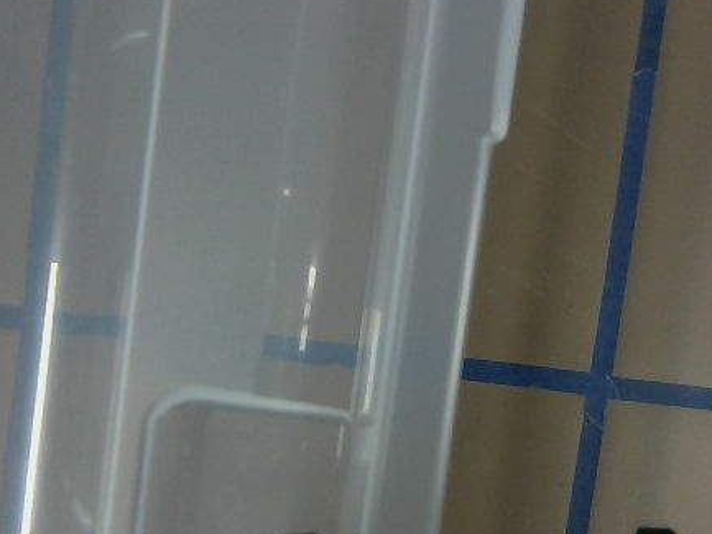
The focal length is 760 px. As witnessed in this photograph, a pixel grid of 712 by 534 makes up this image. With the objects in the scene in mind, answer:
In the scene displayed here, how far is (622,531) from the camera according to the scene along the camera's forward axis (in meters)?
0.327

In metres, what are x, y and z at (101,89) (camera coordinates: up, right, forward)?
(0.071, -0.102, 0.319)

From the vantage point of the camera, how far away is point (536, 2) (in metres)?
0.317

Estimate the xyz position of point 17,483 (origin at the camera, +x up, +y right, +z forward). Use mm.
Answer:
(-90, -139, 325)

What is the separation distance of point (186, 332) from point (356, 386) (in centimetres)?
7.1

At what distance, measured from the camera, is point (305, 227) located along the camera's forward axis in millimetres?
294

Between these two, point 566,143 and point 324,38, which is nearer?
point 324,38

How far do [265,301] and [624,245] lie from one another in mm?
153

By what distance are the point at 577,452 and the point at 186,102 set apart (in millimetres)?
220

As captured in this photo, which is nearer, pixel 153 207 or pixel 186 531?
pixel 186 531

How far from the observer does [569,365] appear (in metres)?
0.324

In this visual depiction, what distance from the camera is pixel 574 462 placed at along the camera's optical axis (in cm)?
32.6

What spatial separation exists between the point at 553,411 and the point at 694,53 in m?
0.165

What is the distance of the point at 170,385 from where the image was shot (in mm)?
316

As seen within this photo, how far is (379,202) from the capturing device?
29.4 cm

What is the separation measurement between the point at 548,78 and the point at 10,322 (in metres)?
0.243

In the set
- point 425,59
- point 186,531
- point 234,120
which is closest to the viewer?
point 186,531

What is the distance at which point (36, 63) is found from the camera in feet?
1.046

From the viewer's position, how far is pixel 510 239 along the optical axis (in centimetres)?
32.2

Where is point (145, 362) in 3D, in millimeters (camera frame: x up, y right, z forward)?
(-39, -84, 315)

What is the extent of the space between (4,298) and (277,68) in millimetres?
146

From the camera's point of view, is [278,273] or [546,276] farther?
[546,276]

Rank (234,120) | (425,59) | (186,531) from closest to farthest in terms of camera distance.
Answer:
(186,531) → (425,59) → (234,120)
